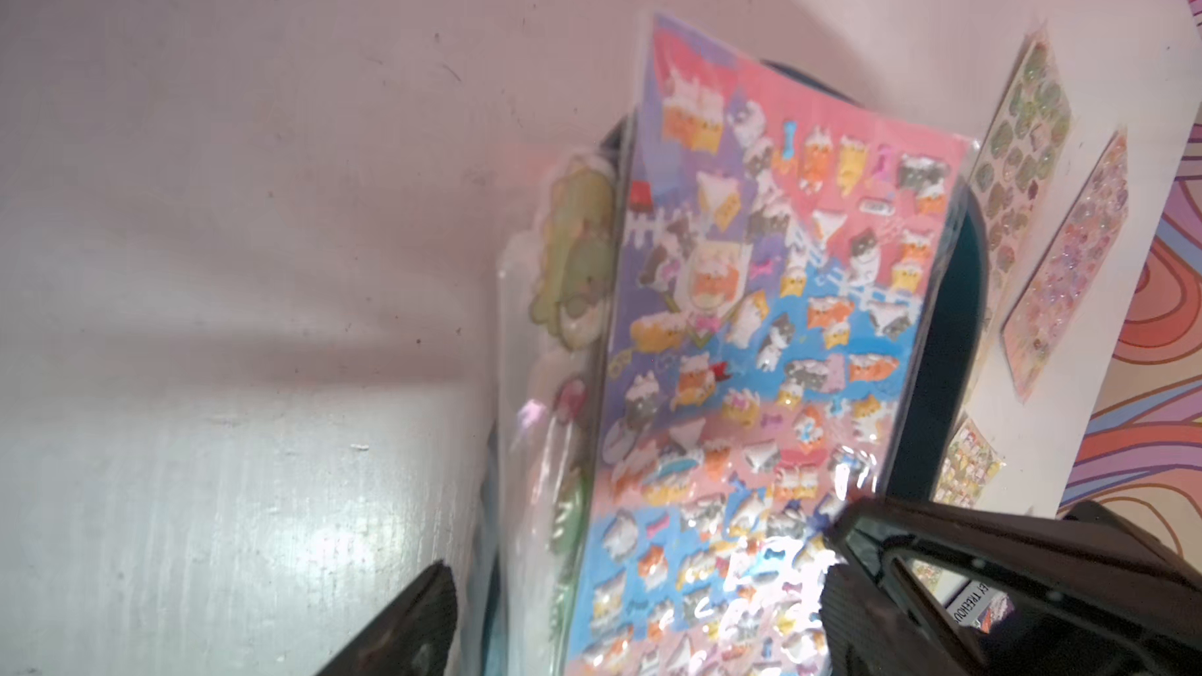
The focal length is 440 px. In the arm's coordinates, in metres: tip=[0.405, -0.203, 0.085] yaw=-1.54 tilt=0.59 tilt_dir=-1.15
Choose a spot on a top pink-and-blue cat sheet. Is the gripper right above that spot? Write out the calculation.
Top pink-and-blue cat sheet: pixel (766, 338)
Going straight down, the gripper lands at: (596, 542)
Gap right in the image ≈ 0.046 m
Gap up in the image ≈ 0.045 m
Image right, in the arm's axes = (cos(yaw), sin(yaw)) = (cos(-1.54), sin(-1.54)) = (0.031, -1.000)
Image up, in the arm's axes = (-sin(yaw), cos(yaw)) = (1.000, 0.031)
Move = gap right × image right + gap up × image up = 0.046 × (0.031, -1.000) + 0.045 × (1.000, 0.031) = (0.046, -0.045) m
New position = tip + move = (0.405, -0.203) + (0.046, -0.045) = (0.451, -0.248) m
Distance to move = √(0.046² + (-0.045)²) = 0.064 m
Lined up (within 0.02 m)? 0.064 ≥ 0.02, so no
